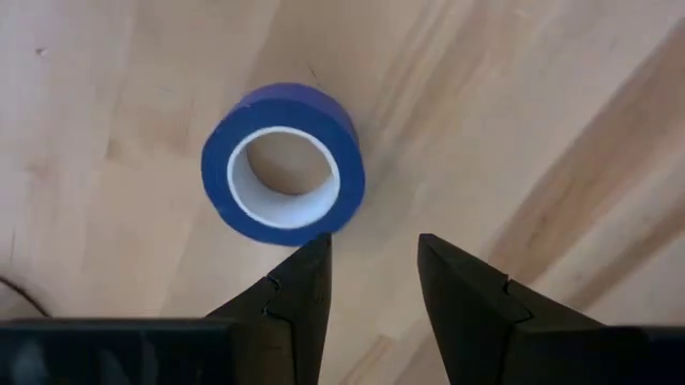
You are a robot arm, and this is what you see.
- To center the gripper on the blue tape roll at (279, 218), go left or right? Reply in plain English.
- In the photo, the blue tape roll at (279, 218) is found to the left of the gripper.
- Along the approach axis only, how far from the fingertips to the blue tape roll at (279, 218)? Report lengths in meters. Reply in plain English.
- Along the gripper's pointing direction, the blue tape roll at (279, 218) lies ahead of the fingertips by 0.031 meters.
